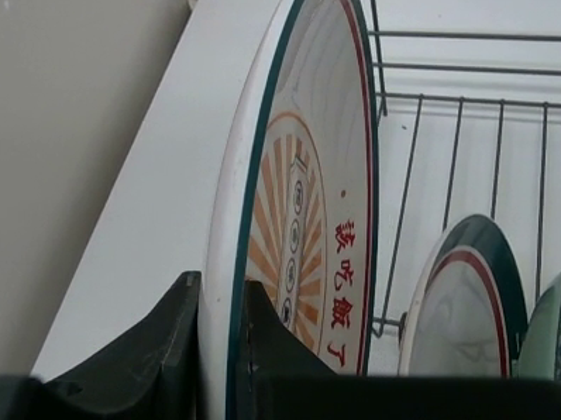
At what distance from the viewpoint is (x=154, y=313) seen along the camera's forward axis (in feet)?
0.37

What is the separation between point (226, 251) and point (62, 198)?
39.9 cm

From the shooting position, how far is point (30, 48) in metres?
0.40

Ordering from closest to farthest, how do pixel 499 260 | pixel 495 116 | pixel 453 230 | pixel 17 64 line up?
pixel 453 230 → pixel 499 260 → pixel 17 64 → pixel 495 116

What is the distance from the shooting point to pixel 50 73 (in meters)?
0.43

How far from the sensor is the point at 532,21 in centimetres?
49.9

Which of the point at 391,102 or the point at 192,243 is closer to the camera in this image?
the point at 192,243

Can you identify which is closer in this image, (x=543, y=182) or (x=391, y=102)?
(x=543, y=182)

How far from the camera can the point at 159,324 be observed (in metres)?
0.10

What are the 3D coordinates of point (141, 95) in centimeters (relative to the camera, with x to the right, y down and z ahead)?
(-14.1, -11.6, 55.5)

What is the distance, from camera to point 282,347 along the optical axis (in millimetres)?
95

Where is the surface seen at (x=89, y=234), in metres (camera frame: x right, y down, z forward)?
(-0.173, 0.022, 0.490)

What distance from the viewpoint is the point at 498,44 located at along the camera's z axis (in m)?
0.49

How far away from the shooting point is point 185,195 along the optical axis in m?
0.47

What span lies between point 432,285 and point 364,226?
0.134 feet

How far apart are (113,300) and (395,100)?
28.6cm

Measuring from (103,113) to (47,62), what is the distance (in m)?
0.08

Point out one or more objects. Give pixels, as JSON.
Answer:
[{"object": "orange sunburst plate", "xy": [307, 237]}]
